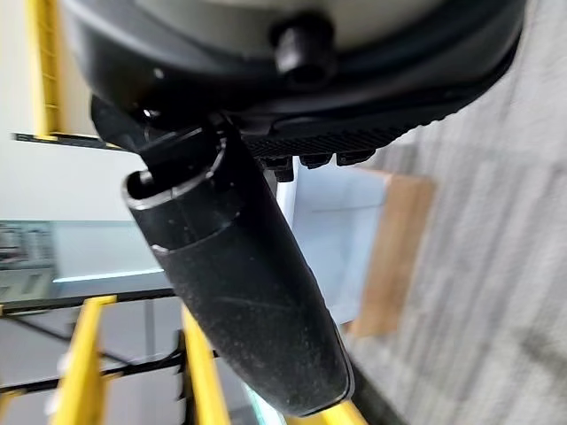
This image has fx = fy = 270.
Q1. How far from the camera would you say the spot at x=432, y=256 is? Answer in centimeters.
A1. About 70.2 centimeters.

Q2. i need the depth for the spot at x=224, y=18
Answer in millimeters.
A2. About 44 millimeters.

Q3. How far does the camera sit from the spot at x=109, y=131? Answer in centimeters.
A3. About 5.9 centimeters.

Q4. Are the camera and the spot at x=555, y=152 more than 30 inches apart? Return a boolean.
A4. False

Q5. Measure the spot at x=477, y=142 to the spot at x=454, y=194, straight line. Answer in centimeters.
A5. About 12.3 centimeters.

